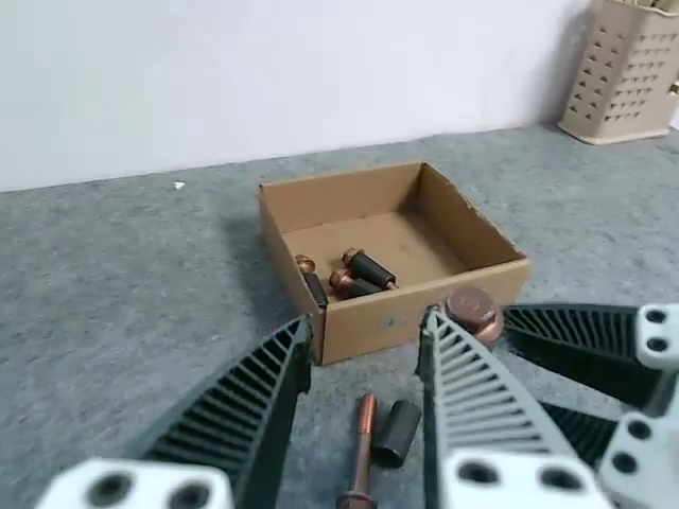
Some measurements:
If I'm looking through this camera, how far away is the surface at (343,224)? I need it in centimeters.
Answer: 43.2 centimeters
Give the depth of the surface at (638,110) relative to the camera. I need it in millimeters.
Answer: 607 millimeters
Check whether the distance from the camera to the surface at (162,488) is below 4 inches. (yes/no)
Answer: yes
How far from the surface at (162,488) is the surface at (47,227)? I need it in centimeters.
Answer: 40.1 centimeters
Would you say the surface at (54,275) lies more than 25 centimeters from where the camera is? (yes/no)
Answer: yes
